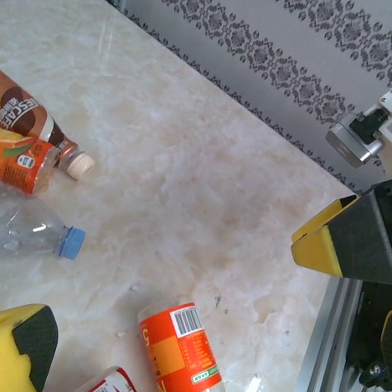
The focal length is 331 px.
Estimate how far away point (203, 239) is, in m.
0.443
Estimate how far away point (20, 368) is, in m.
0.079
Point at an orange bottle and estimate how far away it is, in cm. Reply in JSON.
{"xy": [178, 351], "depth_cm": 29.0}
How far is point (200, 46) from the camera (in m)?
0.720
